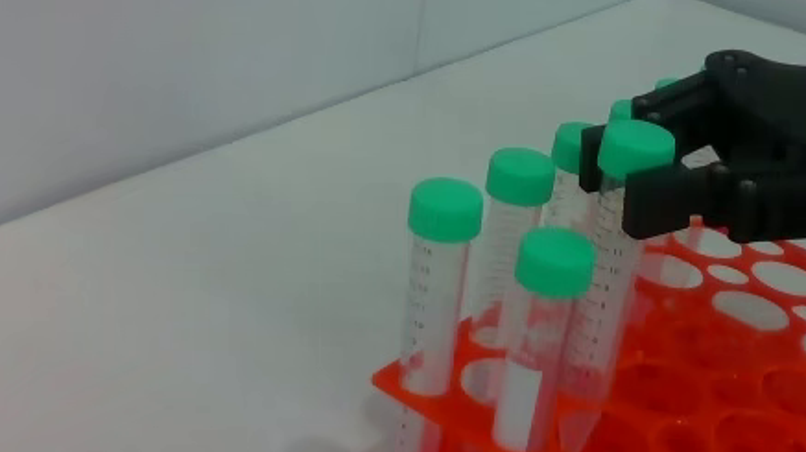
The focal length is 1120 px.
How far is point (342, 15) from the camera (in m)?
0.63
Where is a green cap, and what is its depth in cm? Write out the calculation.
Pixel: (443, 203)
Edges: (411, 206), (480, 213)
Span in the image = √((480 − 411)² + (213 − 206)²) = 69 px
Real span ≈ 1.9 cm
Depth = focal length × real span ÷ span in the image = 1120 × 1.9 ÷ 69 = 30.8 cm
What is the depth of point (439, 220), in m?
0.30
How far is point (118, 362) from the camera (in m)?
0.41
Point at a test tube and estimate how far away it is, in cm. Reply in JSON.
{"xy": [554, 268], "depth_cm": 28.8}
